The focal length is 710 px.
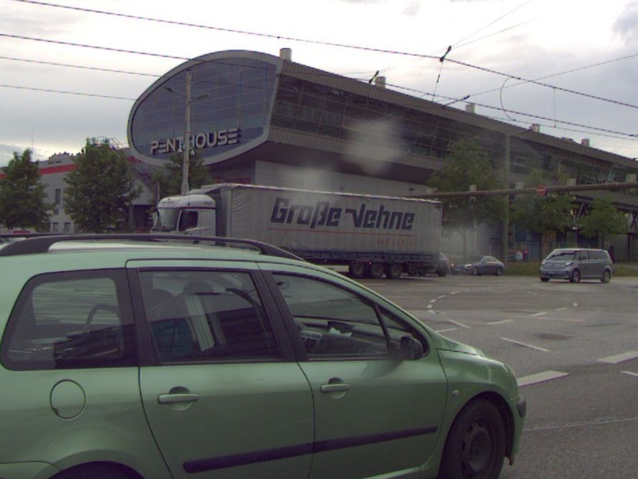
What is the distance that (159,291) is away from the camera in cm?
324

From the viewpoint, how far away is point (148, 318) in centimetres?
329

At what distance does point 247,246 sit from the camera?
32228 millimetres

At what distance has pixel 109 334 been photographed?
10.9ft

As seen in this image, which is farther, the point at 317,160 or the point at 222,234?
the point at 317,160

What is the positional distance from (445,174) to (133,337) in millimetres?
59303

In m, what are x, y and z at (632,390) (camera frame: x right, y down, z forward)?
(3.37, 1.60, 8.65)

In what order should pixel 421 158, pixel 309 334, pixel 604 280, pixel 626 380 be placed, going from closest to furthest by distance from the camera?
pixel 309 334, pixel 626 380, pixel 604 280, pixel 421 158

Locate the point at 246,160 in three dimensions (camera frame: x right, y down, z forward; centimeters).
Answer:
(-657, -683, 6369)

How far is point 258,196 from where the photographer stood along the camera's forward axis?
32.5m

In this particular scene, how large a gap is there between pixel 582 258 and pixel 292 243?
18599 mm

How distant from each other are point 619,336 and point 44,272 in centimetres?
1231

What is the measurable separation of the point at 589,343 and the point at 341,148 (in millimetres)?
54985

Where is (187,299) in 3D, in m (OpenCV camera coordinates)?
(-0.61, 0.27, 3.24)

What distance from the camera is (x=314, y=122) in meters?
63.2

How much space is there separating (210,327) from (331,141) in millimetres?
62798

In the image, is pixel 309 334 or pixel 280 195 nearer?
pixel 309 334

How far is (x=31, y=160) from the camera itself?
201 ft

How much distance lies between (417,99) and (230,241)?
150 feet

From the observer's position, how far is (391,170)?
256 ft

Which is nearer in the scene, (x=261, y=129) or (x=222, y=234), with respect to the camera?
(x=222, y=234)

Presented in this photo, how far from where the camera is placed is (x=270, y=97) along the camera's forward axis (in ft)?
192

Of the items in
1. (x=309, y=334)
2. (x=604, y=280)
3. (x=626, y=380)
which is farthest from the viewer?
(x=604, y=280)
